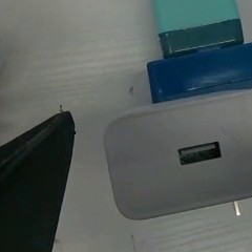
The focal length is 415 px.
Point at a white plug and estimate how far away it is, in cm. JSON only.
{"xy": [199, 153], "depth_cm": 12.1}
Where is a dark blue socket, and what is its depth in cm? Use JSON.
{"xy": [218, 70], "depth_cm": 18.8}
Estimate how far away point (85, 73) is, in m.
0.231
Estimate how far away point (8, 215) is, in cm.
9.4
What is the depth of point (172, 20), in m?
0.198
